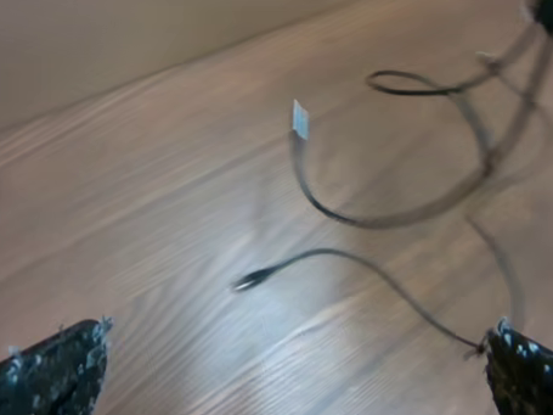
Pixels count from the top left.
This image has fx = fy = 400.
What's the distance from my viewpoint to the point at 215,202?

47.7 cm.

What's the distance from my viewpoint to the point at 424,291?

46.6 cm.

What's the distance from my viewpoint to the point at 523,153?

57.2 cm.

What's the distance from my viewpoint to the point at 250,352?

41.6 cm.

